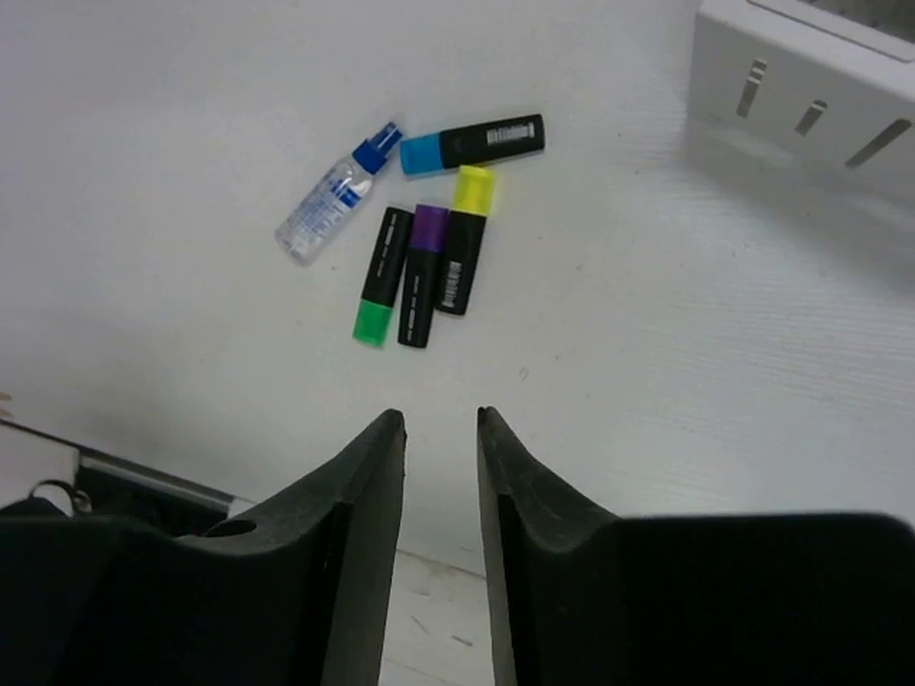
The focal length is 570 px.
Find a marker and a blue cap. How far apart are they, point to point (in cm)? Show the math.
Marker: pixel (481, 143), depth ≈ 38.7 cm
Blue cap: pixel (421, 153), depth ≈ 40.3 cm
Difference in the image plane ≈ 4.2 cm
Depth difference = 40.3 - 38.7 = 1.6 cm
Distance = sqrt(difference in the image plane^2 + depth difference^2) = sqrt(4.2^2 + 1.6^2) = 4.5 cm
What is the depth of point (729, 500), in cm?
36.0
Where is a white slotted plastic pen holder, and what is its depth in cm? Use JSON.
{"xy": [815, 75], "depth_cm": 22.4}
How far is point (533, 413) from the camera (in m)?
0.402
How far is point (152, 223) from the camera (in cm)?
52.2
